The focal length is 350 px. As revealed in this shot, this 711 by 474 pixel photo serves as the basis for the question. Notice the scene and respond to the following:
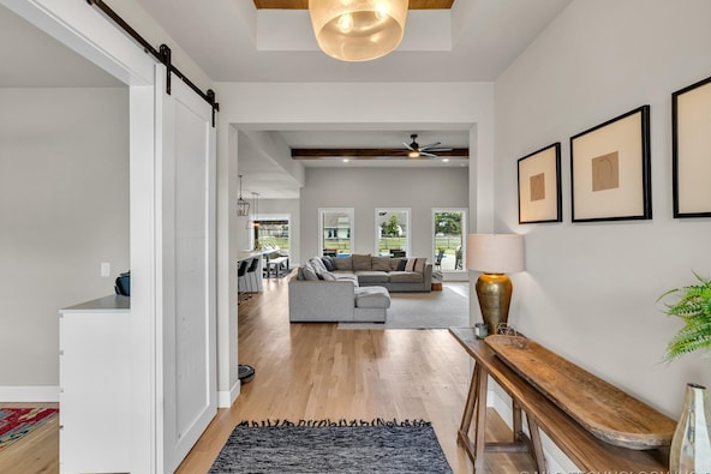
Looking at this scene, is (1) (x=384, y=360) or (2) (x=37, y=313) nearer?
(2) (x=37, y=313)

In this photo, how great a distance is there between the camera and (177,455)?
7.05ft

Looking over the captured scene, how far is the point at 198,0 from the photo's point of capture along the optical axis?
188 centimetres

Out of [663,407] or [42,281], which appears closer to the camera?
[663,407]

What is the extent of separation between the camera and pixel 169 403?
2.08 m

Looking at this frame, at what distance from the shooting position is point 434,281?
8448 mm

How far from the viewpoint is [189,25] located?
2111mm

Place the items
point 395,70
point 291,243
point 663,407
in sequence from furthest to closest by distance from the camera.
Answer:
point 291,243
point 395,70
point 663,407

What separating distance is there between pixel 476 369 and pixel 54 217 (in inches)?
142

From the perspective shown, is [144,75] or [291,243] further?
[291,243]

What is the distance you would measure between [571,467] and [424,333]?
3.19 meters

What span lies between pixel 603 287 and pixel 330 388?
2424 millimetres

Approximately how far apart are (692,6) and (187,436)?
331 cm

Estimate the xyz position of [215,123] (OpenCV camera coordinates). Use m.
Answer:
(-1.15, -0.94, 2.86)

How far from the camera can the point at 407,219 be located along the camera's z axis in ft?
32.6

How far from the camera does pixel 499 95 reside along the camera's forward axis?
2.81m

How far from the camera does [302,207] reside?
32.6ft

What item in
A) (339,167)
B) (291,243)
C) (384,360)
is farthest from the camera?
(291,243)

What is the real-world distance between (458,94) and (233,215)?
2.20 meters

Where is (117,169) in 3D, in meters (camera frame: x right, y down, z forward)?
(-2.06, -0.58, 3.00)

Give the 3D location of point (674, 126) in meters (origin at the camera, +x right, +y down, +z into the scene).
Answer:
(1.15, -0.40, 1.26)

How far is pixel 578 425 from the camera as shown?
1.36 m

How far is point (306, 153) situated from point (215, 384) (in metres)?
5.85
